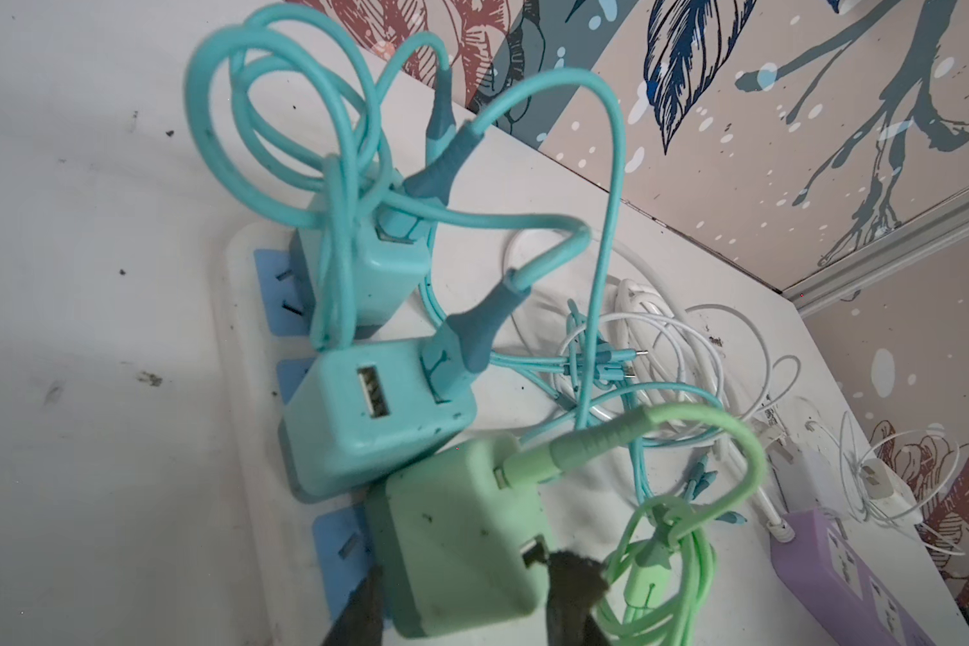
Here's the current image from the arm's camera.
Left or right of the gripper: the power strip seen at <261, 330>?
A: right B: left
=> B
Whether the mint-green cube-shaped charger plug seen at <368, 421> is to the gripper's right.
A: Yes B: No
=> B
Vertical misalignment, gripper frame, to the power strip seen at <261, 330>: how much and which way?
A: 2.2 cm down B: 2.2 cm up
=> B
